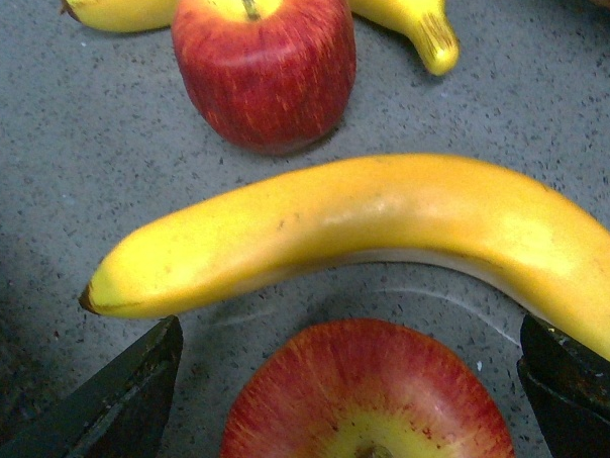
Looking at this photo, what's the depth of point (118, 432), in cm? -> 7.1 cm
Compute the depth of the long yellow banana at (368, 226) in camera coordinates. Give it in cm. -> 13.0 cm
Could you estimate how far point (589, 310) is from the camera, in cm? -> 12.0 cm
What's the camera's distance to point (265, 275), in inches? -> 5.3 in
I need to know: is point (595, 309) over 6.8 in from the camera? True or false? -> false
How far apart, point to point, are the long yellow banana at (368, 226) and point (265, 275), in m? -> 0.037 m
